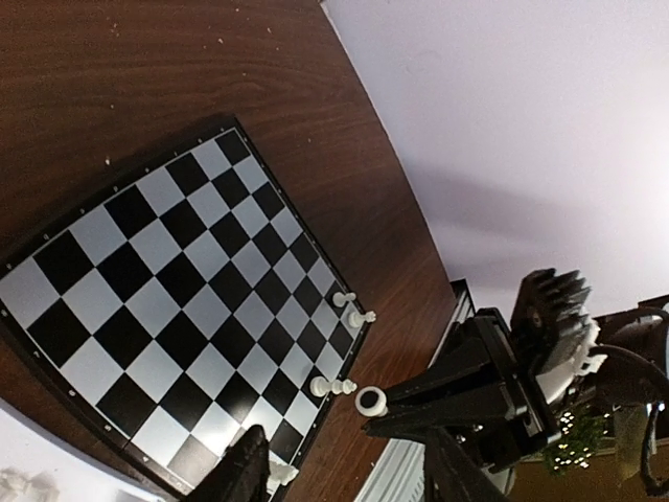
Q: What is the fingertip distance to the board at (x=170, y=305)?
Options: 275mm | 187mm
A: 187mm
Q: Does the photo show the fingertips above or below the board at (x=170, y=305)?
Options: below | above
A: below
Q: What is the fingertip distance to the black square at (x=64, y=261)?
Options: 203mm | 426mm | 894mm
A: 203mm
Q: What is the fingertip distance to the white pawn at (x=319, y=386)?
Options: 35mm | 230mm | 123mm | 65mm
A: 230mm
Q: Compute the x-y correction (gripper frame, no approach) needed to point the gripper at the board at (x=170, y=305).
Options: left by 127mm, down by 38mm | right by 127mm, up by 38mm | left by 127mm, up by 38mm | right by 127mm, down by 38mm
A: left by 127mm, down by 38mm
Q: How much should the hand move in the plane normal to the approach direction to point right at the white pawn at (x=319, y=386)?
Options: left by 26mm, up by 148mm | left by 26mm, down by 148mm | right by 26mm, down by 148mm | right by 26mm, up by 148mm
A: left by 26mm, down by 148mm
